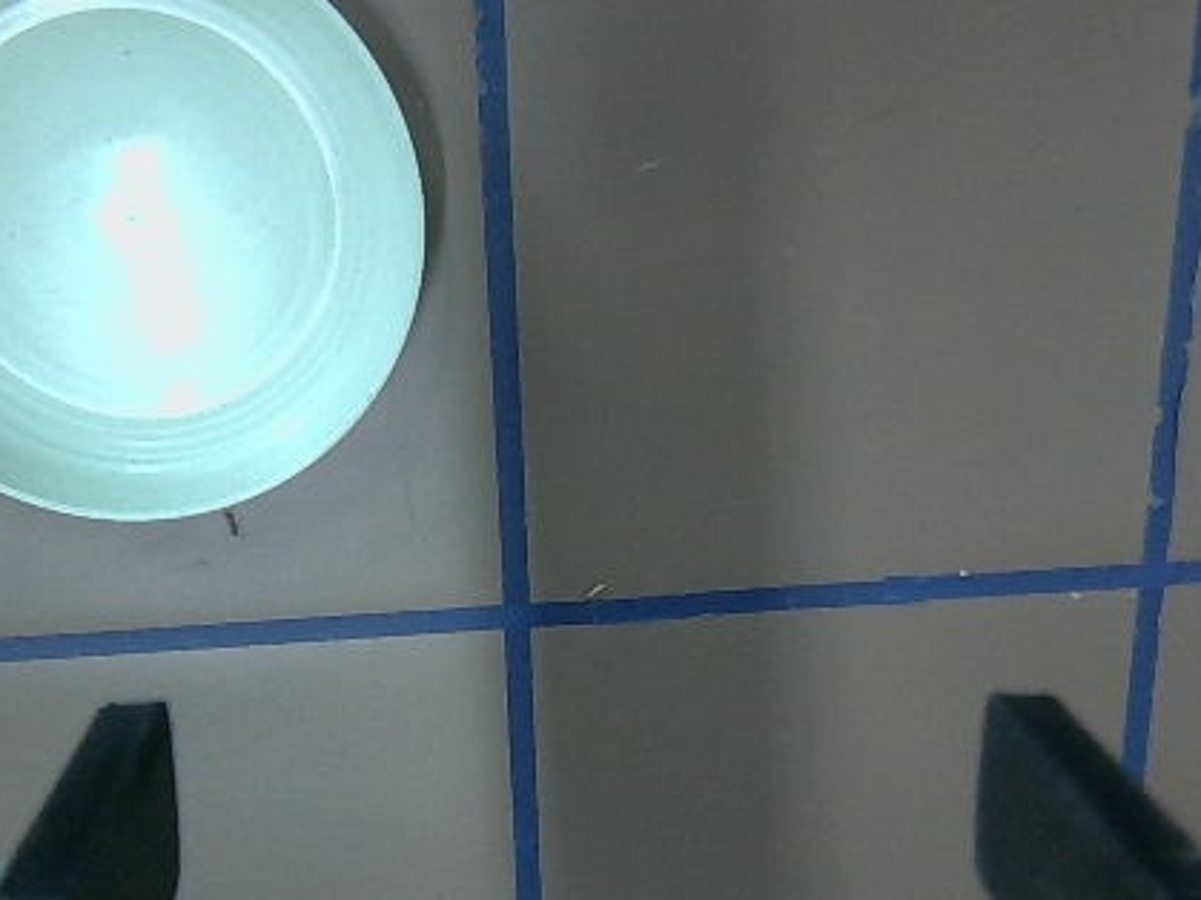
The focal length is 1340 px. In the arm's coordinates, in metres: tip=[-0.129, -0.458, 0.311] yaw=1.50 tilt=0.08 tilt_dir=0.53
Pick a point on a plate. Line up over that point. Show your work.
Plate: at (116, 196)
Going straight down, the gripper lands at: (492, 270)
Error right in the picture ≈ -0.124 m
Error up in the picture ≈ 0.028 m
Picture right, in the arm's axes = (cos(yaw), sin(yaw)) = (cos(1.50), sin(1.50)) = (0.071, 0.997)
Picture up, in the arm's axes = (-sin(yaw), cos(yaw)) = (-0.997, 0.071)
Move = error right · picture right + error up · picture up = -0.124 · (0.071, 0.997) + 0.028 · (-0.997, 0.071) = (-0.037, -0.122) m
New position = tip + move = (-0.129, -0.458) + (-0.037, -0.122) = (-0.166, -0.580) m
Distance to move = √((-0.037)² + (-0.122)²) = 0.127 m
Lined up already (within 0.02 m)? 0.127 ≥ 0.02, so no
